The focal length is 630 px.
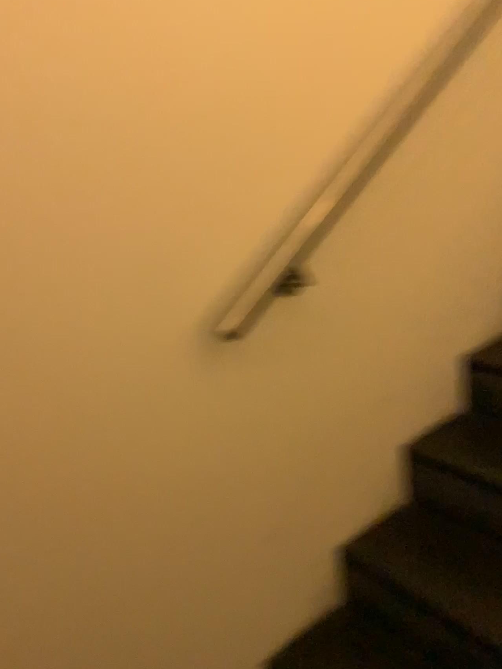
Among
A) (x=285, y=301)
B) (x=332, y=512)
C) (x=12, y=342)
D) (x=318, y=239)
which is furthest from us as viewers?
(x=332, y=512)

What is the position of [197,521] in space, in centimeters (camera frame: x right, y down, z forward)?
(-11, 38, 128)

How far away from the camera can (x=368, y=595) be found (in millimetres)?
1511

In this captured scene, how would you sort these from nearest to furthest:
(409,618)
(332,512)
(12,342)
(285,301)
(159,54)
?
1. (12,342)
2. (159,54)
3. (285,301)
4. (409,618)
5. (332,512)

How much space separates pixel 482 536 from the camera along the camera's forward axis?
1521mm

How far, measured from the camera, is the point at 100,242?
3.35 feet

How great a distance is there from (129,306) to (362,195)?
65 centimetres

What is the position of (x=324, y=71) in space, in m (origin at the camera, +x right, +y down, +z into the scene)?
(0.15, -0.53, 1.27)

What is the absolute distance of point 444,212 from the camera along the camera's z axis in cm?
164

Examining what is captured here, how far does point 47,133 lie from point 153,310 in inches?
13.5

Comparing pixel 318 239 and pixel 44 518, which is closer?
pixel 44 518

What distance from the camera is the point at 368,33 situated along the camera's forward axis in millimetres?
1325

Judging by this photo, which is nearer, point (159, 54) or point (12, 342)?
point (12, 342)

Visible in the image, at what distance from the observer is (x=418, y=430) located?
1.73 m

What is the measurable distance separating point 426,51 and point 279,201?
49 centimetres

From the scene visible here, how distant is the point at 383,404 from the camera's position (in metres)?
1.61

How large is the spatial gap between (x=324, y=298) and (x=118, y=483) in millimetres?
594

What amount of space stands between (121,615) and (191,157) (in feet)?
2.85

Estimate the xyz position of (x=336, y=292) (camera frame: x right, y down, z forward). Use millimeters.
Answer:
(191, -95, 1413)

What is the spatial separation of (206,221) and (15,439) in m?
0.50

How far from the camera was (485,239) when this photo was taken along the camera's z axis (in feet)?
5.91

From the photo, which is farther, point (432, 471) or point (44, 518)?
point (432, 471)

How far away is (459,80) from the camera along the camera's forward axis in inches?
61.0
